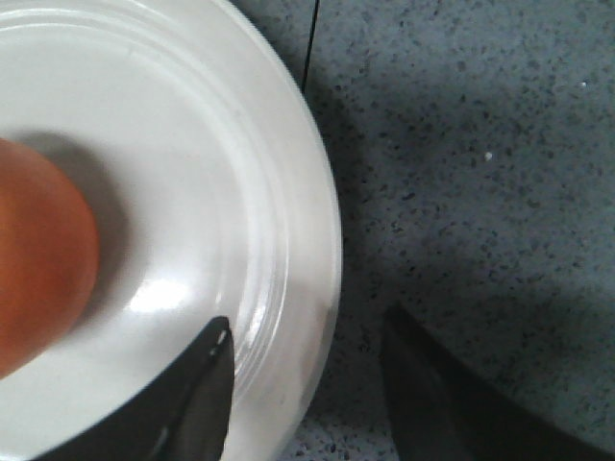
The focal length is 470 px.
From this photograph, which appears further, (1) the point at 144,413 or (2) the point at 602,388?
(2) the point at 602,388

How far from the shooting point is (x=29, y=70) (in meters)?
0.166

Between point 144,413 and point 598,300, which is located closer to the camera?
point 144,413

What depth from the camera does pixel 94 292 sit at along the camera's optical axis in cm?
16.4

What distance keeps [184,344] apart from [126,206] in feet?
0.171

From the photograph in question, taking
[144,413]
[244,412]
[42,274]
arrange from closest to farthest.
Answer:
[144,413], [42,274], [244,412]

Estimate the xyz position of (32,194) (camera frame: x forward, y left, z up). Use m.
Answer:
(0.123, 0.070, 0.006)

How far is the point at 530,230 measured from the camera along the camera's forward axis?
16.5 centimetres

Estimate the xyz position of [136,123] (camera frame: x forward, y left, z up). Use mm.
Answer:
(166, 59, 34)

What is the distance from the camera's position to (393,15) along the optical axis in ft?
0.553

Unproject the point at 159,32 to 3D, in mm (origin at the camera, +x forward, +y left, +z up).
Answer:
(158, 48, 62)

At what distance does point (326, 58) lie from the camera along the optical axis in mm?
168

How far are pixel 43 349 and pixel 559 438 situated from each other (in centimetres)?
12.8

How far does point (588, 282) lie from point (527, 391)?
0.141 ft

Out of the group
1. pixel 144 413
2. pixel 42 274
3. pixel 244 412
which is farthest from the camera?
pixel 244 412

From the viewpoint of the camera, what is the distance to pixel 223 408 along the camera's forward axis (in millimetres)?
98

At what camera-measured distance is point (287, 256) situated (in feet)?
0.505

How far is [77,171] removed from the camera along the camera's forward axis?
0.165 meters

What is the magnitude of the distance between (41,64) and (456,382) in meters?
0.166

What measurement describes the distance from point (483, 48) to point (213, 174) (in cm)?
10.5

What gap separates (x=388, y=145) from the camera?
0.546 feet

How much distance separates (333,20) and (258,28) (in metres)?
0.027

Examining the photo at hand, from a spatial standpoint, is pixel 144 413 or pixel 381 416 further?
pixel 381 416
